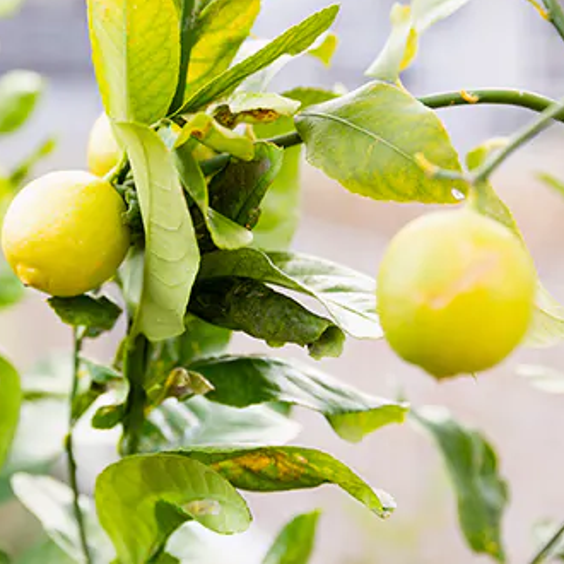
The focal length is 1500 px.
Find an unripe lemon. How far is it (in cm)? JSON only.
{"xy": [455, 293], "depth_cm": 51.0}
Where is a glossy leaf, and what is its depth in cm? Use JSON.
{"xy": [161, 235], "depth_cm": 63.0}
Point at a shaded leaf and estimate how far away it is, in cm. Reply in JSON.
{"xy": [298, 392], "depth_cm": 72.3}
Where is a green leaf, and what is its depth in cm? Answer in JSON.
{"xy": [289, 472], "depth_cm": 68.5}
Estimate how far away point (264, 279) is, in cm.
66.6
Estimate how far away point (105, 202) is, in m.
0.637
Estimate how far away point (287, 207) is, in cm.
81.4
